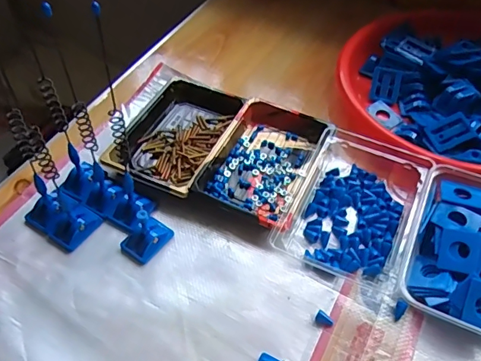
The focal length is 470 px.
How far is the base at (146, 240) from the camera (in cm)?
44.6
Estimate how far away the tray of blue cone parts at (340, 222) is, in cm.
47.8
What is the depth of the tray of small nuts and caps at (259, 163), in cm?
51.0
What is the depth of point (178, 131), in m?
0.53
